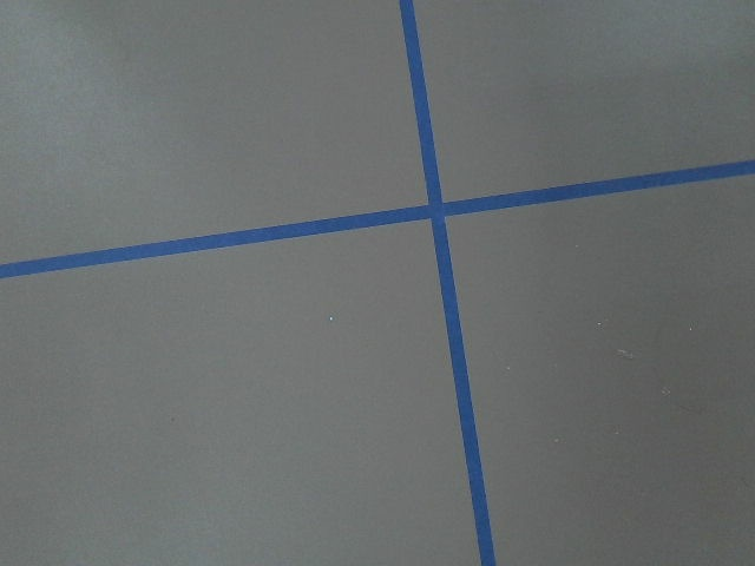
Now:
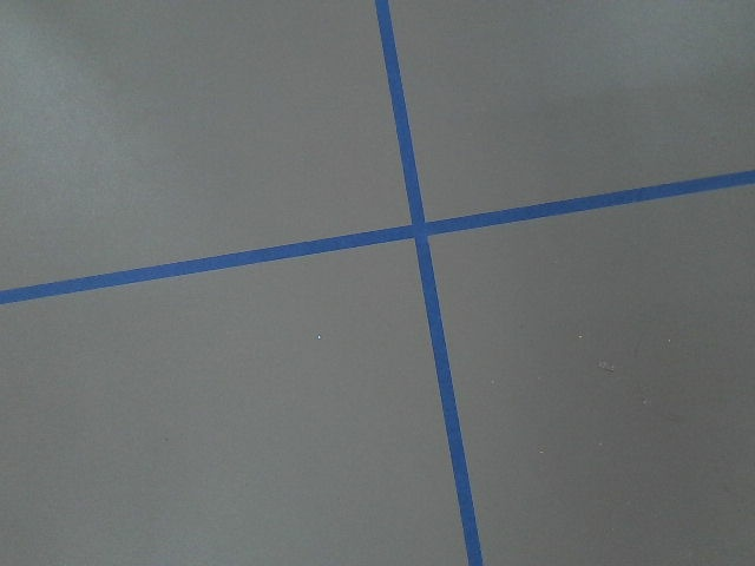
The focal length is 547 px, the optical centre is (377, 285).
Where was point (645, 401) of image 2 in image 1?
[664, 390]
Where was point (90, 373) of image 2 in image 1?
[93, 350]
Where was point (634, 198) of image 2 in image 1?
[656, 183]
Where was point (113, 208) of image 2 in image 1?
[121, 181]
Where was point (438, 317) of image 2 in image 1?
[454, 301]
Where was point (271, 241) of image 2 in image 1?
[284, 218]
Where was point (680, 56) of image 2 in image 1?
[706, 38]
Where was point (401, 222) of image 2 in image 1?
[418, 202]
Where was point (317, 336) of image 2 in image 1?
[329, 317]
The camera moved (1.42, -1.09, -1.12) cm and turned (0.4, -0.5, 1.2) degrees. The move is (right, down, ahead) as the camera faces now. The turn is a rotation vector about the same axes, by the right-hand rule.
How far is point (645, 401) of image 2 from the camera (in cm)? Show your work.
Same point in image 1: (664, 390)
Lens distortion: small
Corrected for the turn = (664, 390) rotated by (-0.4, 0.5, -1.2) degrees = (673, 388)
Disparity in x = 673 − 645 = 28 px
Pixels from centre = 673 − 377 = 296 px
Depth = (focal length × move right − pixels from centre × move ahead) ÷ disparity = (547 × 1.42 − 296 × (-1.12)) ÷ 28 = (776.74 − (-331.52)) ÷ 28 = 1108.26 ÷ 28 = 39.6 cm
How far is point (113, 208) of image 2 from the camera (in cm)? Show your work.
Same point in image 1: (121, 181)
Lens distortion: small
Corrected for the turn = (121, 181) rotated by (-0.4, 0.5, -1.2) degrees = (125, 191)
Disparity in y = 191 − 208 = -17 px
Pixels from centre = 191 − 285 = -94 px
Depth = (focal length × move down − pixels from centre × move ahead) ÷ disparity = (547 × (-1.09) − (-94) × (-1.12)) ÷ (-17) = (-596.23 − 105.28) ÷ (-17) = -701.51 ÷ (-17) = 41.3 cm
